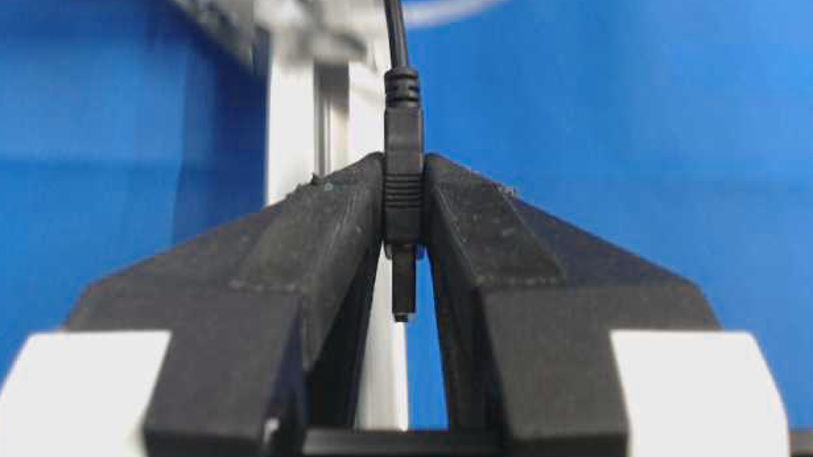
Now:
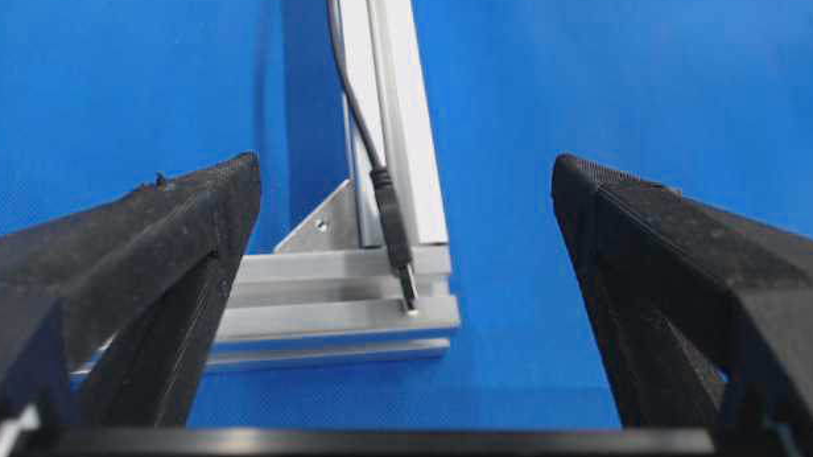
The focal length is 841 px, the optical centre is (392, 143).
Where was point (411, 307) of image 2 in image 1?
out of view
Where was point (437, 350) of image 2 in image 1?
out of view
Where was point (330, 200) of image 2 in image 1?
out of view
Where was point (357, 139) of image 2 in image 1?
out of view
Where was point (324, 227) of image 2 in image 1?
out of view
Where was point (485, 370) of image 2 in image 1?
out of view
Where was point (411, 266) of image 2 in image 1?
out of view
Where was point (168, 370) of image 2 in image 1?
on the gripper
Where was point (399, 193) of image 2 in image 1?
out of view
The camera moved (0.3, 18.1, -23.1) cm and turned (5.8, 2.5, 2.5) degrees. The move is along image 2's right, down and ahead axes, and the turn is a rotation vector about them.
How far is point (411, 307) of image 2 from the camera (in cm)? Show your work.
Same point in image 1: out of view, so can't triangulate
Estimated depth ~ 27.9 cm
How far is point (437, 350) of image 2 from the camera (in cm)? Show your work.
Same point in image 1: out of view, so can't triangulate
Estimated depth ~ 29.2 cm
